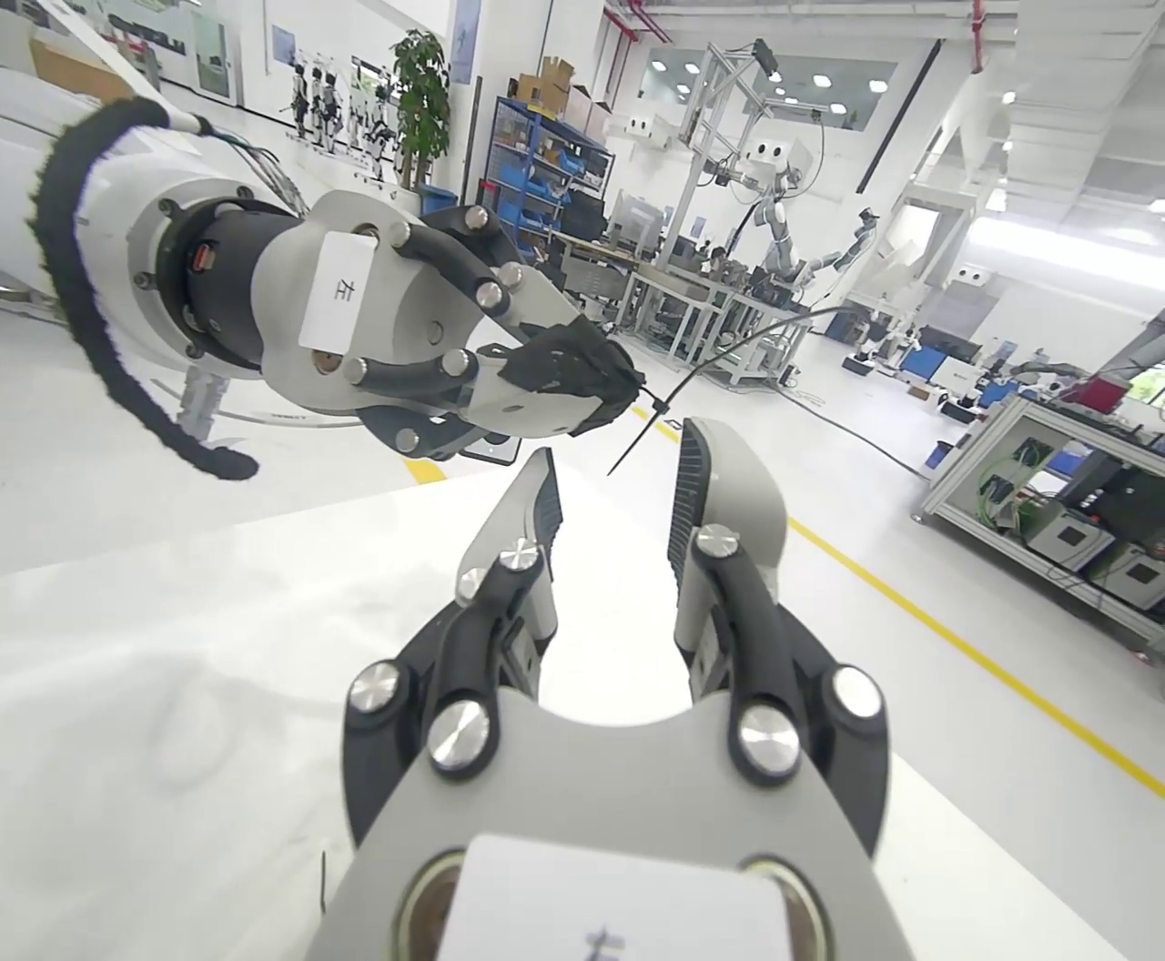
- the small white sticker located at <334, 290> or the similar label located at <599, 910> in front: similar label
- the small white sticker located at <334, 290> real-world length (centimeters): 3.9
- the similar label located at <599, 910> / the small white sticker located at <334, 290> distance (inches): 6.4
